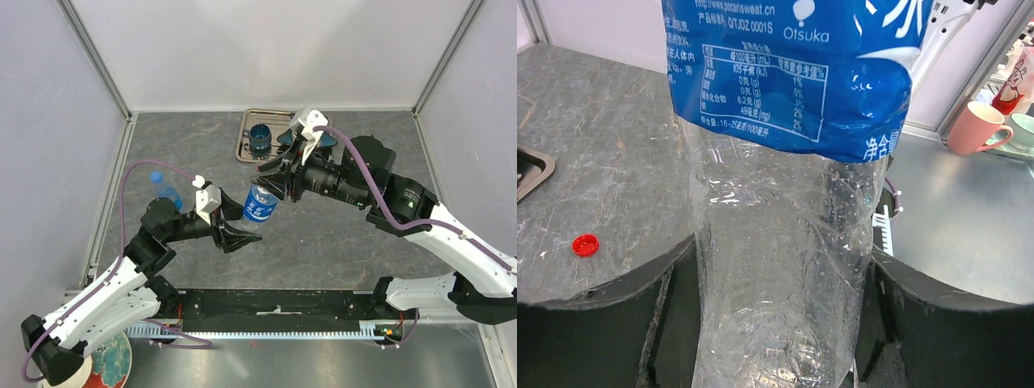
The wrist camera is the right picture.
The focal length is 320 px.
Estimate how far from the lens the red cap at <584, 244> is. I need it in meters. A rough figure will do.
about 0.42 m
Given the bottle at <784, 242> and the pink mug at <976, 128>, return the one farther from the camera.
the pink mug
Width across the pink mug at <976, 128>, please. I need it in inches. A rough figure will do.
about 5 in
